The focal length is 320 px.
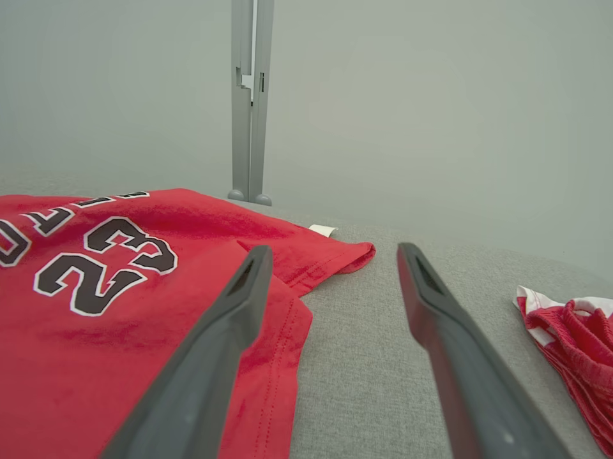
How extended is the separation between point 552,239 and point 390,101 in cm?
48.9

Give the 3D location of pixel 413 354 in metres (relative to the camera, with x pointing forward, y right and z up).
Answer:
(0.237, 0.082, -0.096)

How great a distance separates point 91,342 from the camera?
0.656 feet

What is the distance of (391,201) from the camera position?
70.5 centimetres

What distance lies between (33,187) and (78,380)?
12.62 inches

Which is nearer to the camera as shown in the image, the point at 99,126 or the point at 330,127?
the point at 330,127

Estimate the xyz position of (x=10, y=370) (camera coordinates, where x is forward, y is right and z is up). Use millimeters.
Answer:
(190, -178, -85)

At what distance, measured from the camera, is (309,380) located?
20.9 centimetres

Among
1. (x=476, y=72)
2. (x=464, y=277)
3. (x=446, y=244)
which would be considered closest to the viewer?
(x=464, y=277)

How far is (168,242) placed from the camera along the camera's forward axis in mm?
296

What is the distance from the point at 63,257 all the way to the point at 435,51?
2.057 feet

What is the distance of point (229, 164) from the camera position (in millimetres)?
731

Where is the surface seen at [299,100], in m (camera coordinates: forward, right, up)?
(0.636, -0.013, 0.262)

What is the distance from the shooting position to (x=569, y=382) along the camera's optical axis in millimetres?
224

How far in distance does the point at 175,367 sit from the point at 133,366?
6.03 inches

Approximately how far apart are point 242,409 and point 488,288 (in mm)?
278

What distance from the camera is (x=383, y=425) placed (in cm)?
19.0

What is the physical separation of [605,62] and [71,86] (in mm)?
1074

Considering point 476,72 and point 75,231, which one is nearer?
point 75,231

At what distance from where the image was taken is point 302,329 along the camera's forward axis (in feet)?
0.706

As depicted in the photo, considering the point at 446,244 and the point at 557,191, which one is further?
the point at 557,191

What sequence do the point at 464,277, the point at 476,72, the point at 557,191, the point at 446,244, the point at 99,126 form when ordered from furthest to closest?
1. the point at 99,126
2. the point at 557,191
3. the point at 476,72
4. the point at 446,244
5. the point at 464,277

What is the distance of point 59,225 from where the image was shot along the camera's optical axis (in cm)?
26.0
